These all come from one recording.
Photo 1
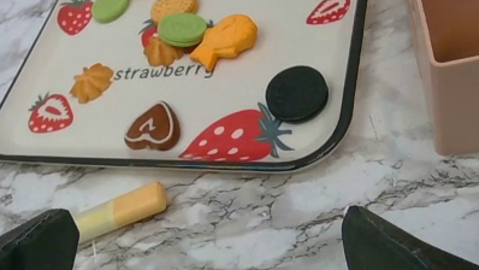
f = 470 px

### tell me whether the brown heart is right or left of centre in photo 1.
Left.

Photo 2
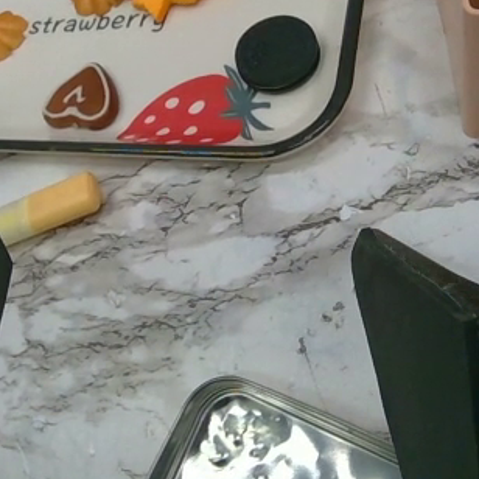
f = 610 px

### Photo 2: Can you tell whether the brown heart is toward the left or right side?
Left.

